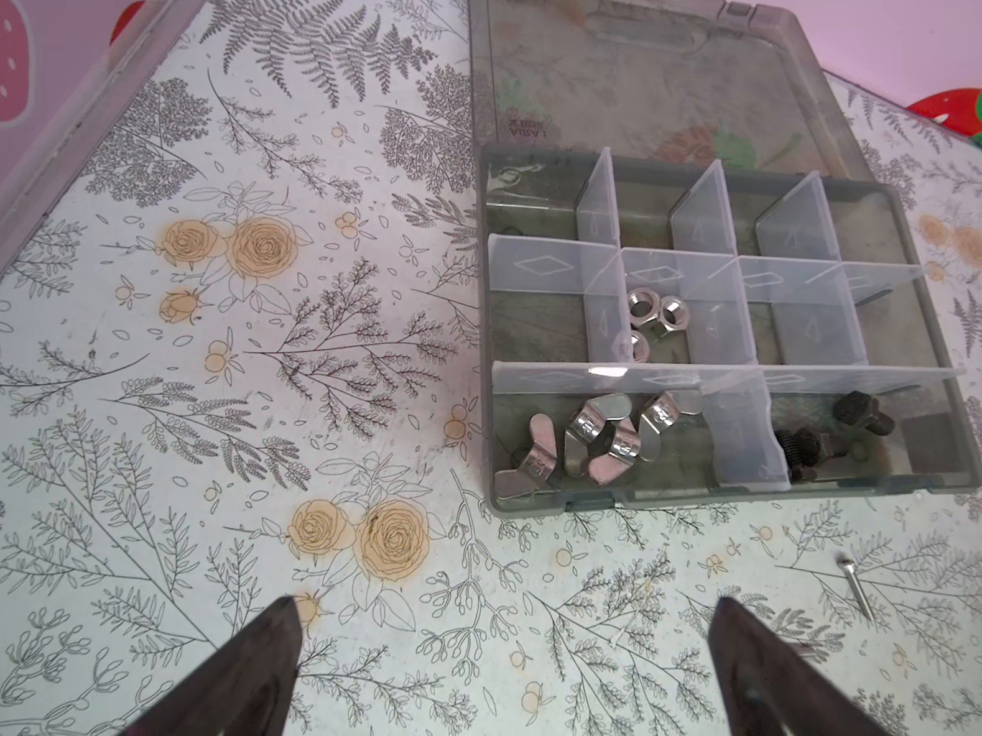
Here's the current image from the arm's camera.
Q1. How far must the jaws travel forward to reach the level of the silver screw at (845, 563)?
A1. 4.8 inches

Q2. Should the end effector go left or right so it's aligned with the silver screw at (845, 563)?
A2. right

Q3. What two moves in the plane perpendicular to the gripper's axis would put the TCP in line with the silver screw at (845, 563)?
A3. right 8.2 inches; down 5.0 inches

